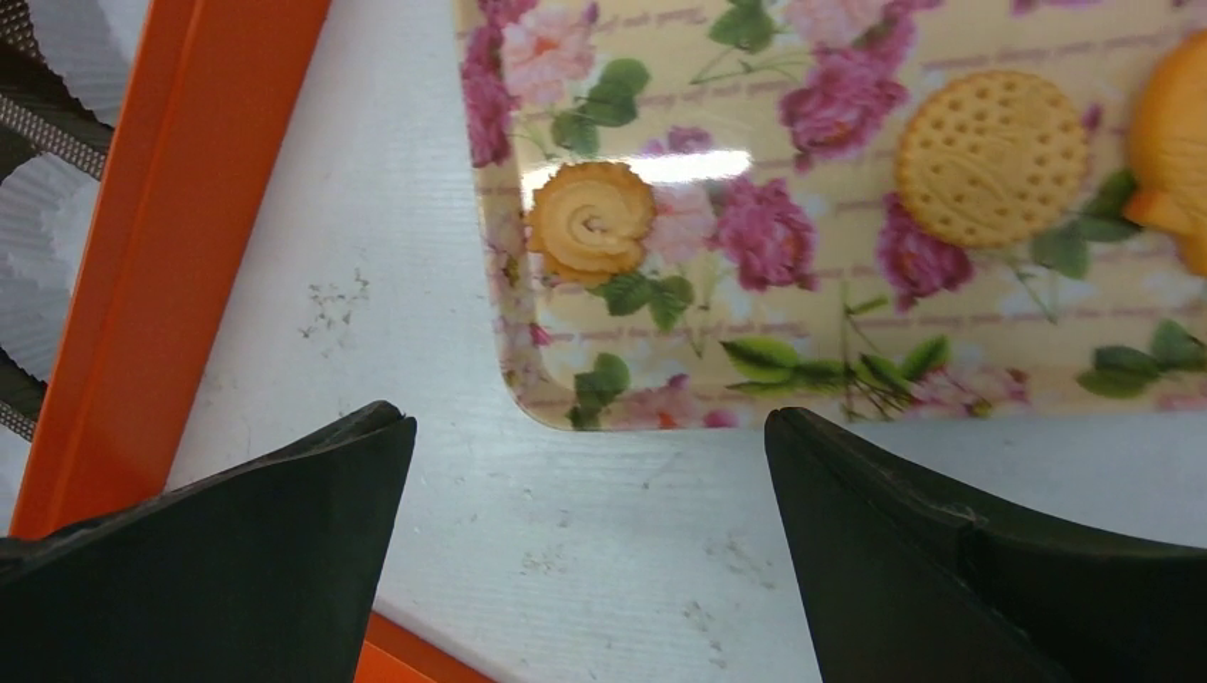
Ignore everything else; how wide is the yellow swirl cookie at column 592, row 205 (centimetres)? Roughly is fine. roughly 4 cm
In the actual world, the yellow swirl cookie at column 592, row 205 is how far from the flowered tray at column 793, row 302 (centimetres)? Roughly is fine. roughly 7 cm
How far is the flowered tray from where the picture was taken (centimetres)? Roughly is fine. roughly 20 cm
